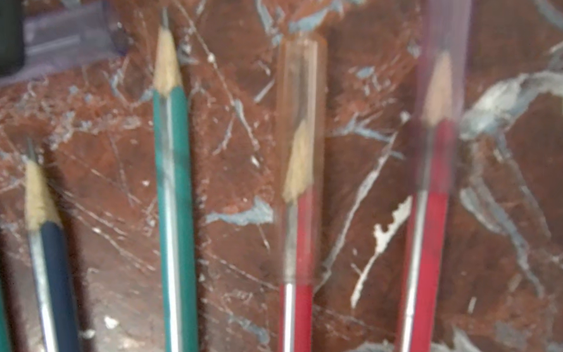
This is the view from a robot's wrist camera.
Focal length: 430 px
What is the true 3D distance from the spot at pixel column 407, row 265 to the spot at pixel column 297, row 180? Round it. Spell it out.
one inch

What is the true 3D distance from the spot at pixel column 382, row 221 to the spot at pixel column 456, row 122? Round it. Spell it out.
one inch

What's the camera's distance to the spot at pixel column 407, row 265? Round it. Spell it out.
three inches

